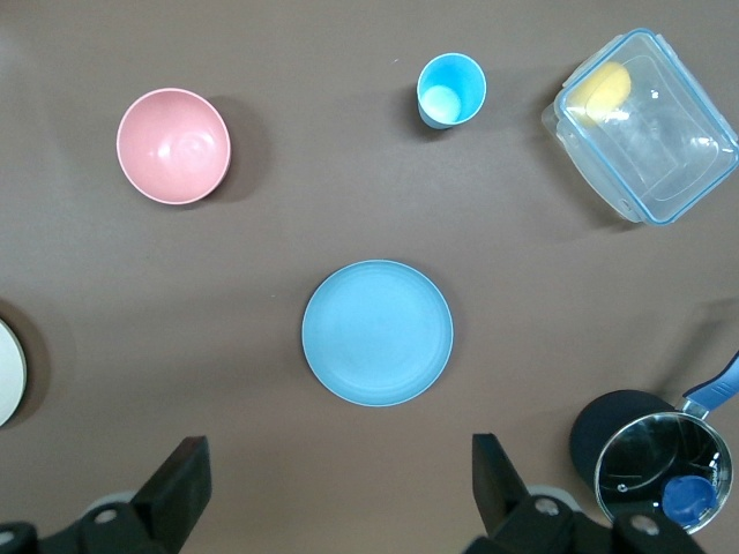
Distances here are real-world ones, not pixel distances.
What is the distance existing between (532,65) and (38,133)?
2.109 feet

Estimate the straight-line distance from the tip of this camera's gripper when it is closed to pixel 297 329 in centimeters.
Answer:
45.6

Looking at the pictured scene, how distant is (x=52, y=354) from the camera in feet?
2.018

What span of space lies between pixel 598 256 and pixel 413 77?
13.34 inches

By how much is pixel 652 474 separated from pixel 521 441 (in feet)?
0.589

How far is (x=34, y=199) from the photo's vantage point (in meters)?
0.587

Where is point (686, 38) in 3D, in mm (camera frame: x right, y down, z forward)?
(395, -302, 556)

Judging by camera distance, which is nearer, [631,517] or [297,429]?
[631,517]

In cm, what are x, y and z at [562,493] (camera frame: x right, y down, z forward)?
(27.7, 31.2, 64.3)

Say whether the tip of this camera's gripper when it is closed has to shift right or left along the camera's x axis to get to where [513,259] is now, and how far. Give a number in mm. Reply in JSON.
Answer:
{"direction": "right", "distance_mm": 199}

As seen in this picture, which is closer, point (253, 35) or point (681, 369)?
point (253, 35)

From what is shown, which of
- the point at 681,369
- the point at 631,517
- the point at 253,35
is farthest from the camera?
the point at 681,369

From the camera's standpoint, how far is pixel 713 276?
59.8 cm

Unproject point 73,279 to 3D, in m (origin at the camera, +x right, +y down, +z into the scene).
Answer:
(-0.406, 0.001, 0.601)

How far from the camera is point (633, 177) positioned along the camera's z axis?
53.8 cm

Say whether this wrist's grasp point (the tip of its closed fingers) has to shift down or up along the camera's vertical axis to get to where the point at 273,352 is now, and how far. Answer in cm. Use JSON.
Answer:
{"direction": "down", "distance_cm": 4.2}

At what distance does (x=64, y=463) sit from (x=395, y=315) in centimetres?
52.2

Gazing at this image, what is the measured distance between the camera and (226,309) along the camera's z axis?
60.7cm

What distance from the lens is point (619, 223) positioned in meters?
0.590

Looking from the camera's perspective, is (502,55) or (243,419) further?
(243,419)

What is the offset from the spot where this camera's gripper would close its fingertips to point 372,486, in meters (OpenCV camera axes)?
(0.011, 0.240, 0.478)

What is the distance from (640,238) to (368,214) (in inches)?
14.32

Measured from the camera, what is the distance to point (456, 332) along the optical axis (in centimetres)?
61.1

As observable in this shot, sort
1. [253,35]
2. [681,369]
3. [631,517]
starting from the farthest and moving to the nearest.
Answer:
[681,369] > [253,35] > [631,517]

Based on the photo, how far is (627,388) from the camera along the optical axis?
2.039 feet

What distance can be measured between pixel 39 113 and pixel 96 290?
238 millimetres

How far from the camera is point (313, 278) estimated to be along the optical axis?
60.1cm
